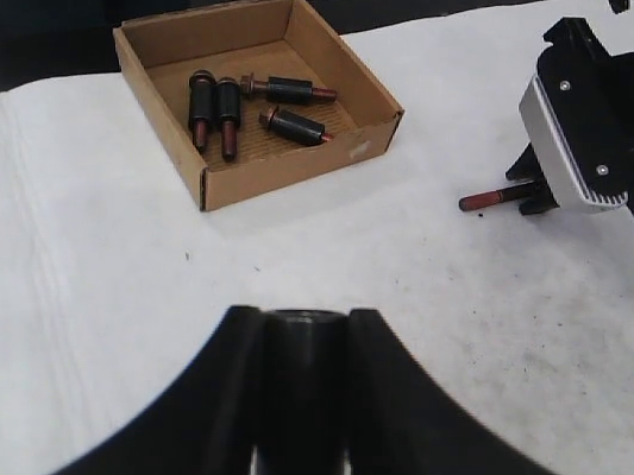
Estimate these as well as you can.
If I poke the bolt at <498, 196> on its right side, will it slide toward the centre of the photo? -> yes
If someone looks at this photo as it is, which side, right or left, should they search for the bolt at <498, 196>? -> right
